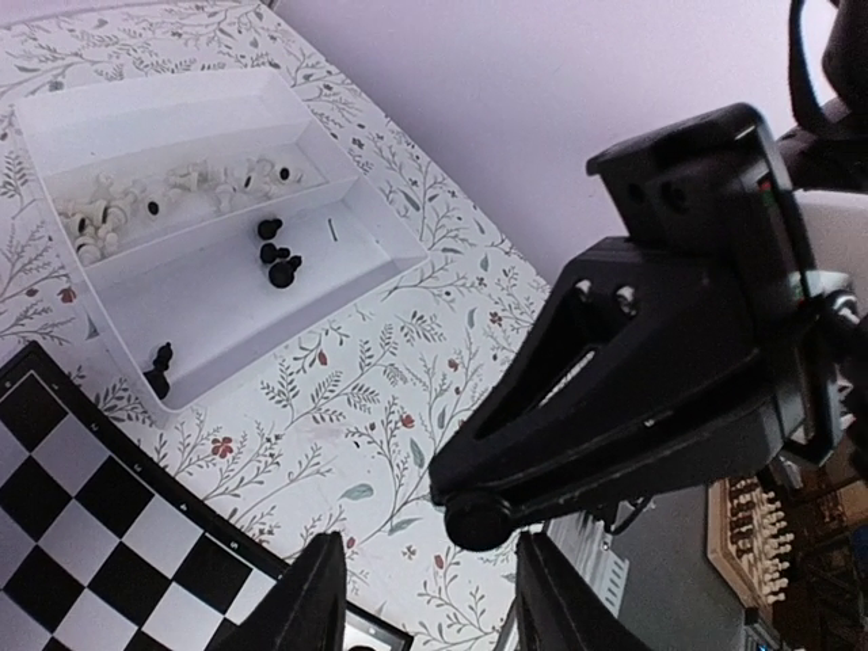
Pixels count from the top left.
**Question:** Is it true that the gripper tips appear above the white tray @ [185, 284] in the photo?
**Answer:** No.

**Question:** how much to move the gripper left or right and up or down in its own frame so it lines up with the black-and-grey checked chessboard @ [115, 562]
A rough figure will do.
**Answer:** To line the gripper up with the black-and-grey checked chessboard @ [115, 562] in its own frame, it should move 15 cm to the left and 9 cm down.

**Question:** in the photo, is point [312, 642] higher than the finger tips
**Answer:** No.

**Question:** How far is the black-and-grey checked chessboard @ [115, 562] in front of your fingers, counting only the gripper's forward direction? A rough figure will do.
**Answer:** Measured along the approach axis, the fingertips are short of the black-and-grey checked chessboard @ [115, 562] by 4 cm.

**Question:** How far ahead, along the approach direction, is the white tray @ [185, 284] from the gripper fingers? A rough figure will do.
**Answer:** Moving straight along its axis, the tool tip reaches the level of the white tray @ [185, 284] after 20 cm.

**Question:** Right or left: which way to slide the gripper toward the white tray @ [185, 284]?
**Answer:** For alignment with the white tray @ [185, 284], the direction of travel is left.

